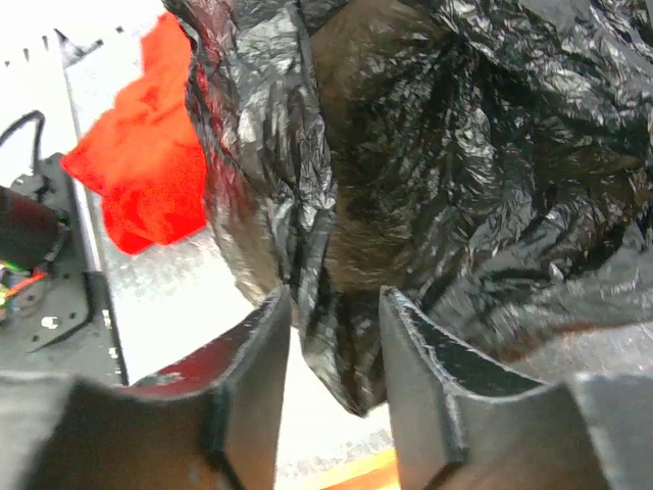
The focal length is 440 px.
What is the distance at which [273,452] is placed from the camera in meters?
0.111

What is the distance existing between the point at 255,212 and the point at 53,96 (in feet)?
1.598

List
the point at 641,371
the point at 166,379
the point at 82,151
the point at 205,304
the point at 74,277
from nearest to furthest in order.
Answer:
the point at 166,379, the point at 641,371, the point at 205,304, the point at 74,277, the point at 82,151

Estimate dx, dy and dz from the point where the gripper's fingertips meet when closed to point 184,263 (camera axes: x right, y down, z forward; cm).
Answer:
(-11.9, -0.2, 21.5)

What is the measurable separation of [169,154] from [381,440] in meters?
0.261

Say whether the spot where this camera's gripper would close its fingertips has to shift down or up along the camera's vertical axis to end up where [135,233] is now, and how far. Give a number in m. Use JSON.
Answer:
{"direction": "up", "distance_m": 0.027}

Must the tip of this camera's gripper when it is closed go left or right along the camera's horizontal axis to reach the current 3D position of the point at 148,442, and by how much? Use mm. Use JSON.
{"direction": "left", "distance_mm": 22}

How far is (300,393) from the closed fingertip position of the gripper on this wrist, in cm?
16.7

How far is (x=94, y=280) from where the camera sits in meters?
0.388

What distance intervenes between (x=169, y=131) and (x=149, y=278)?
12.5 centimetres

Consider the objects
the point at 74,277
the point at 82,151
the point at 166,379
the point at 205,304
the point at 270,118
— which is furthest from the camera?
the point at 82,151

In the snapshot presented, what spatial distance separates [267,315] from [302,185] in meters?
0.046

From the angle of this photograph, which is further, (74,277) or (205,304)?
(74,277)

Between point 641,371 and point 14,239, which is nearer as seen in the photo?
point 641,371

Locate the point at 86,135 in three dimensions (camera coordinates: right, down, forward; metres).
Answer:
(-0.231, -0.106, 0.430)

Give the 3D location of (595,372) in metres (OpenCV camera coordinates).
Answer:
(0.151, 0.071, 0.241)

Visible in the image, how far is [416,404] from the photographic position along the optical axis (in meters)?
0.082

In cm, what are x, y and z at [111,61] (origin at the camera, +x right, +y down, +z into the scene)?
(-24.0, -20.5, 49.8)

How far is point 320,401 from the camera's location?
288mm

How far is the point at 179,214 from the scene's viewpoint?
13.82 inches

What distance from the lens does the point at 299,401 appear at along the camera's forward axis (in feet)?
0.958

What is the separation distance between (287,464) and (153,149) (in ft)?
0.858

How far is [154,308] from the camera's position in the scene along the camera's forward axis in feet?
1.177

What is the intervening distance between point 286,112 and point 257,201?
0.030 metres

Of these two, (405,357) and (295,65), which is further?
(295,65)

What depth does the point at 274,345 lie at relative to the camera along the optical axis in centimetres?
11.1

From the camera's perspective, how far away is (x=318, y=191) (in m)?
0.141
